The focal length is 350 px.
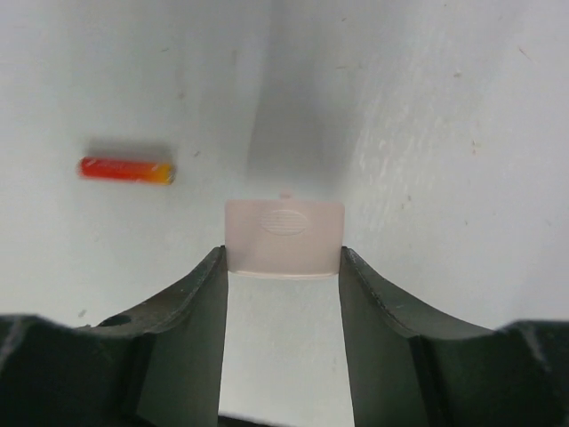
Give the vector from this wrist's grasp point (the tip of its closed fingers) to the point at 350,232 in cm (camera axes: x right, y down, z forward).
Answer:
(3.3, -0.8, 2.7)

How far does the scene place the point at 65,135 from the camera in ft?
0.543

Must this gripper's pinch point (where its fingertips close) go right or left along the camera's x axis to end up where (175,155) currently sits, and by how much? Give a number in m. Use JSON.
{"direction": "left", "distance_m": 0.053}

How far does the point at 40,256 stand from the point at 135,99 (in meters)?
0.110

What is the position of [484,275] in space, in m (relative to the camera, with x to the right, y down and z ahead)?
(0.104, 0.031, 0.182)

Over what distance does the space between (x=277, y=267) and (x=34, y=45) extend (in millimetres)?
143

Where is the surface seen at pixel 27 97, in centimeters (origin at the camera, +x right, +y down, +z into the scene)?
(-12.1, -5.5, 15.9)

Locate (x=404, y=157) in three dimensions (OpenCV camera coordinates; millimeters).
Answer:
(54, -27, 160)

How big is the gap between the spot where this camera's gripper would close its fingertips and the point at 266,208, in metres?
0.023

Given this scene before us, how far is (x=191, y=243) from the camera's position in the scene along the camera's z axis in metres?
0.185

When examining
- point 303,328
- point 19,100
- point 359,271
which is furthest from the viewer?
point 303,328

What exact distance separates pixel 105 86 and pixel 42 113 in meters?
0.035

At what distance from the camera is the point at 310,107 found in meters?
0.154

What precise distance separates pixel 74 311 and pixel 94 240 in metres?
0.055

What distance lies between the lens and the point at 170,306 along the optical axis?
84 millimetres

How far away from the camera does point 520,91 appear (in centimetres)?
14.5

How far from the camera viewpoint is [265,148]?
0.533 ft

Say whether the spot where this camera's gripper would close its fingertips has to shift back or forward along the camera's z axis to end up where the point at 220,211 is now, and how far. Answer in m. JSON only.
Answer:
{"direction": "forward", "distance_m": 0.027}

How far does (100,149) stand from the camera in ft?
0.549

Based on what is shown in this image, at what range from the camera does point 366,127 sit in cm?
15.6

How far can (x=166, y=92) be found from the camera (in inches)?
6.10

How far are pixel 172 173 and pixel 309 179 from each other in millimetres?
66

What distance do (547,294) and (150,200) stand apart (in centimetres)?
21.5

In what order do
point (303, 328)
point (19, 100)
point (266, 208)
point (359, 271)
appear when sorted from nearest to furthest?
1. point (359, 271)
2. point (266, 208)
3. point (19, 100)
4. point (303, 328)

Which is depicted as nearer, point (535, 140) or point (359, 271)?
point (359, 271)

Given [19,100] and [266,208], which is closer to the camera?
[266,208]

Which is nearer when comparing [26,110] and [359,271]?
[359,271]
